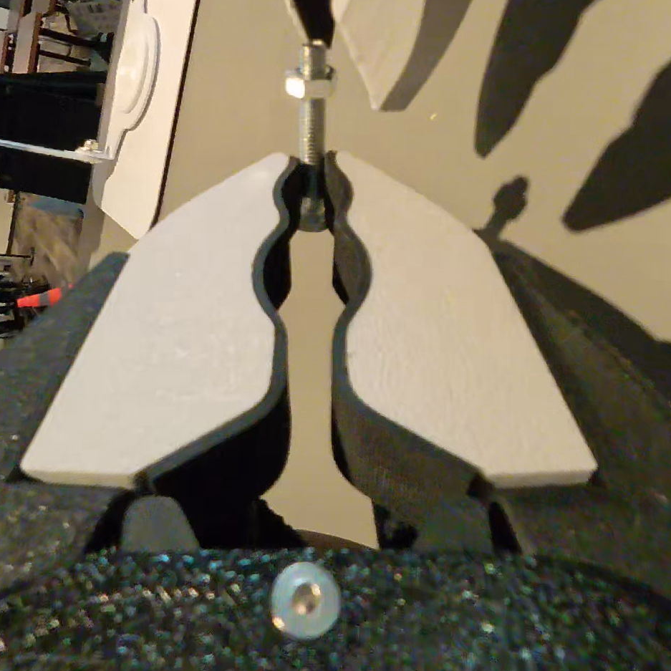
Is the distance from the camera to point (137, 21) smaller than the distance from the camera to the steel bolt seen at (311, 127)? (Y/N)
N
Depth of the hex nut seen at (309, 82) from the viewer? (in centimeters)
10.9 cm
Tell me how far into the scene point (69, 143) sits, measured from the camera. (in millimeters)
2405 mm
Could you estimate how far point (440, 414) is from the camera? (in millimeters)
76 mm
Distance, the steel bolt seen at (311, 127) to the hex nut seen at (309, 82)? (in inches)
0.4 in
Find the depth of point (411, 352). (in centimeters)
8.2 cm
